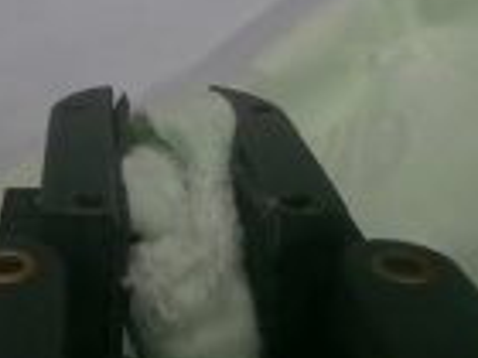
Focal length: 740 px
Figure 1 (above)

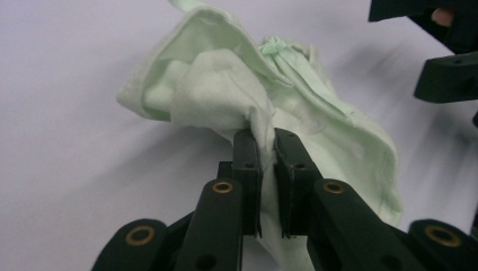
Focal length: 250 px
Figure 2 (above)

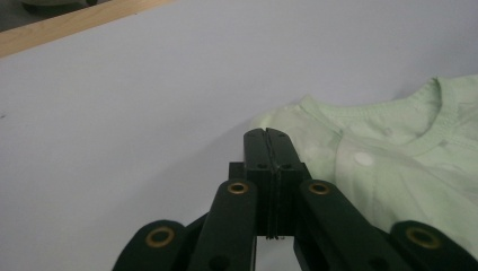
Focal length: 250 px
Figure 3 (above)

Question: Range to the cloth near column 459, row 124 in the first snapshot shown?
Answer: around 17.0 cm

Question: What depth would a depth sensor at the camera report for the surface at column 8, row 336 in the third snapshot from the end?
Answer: around 6.1 cm

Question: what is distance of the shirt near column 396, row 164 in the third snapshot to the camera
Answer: around 14.2 cm

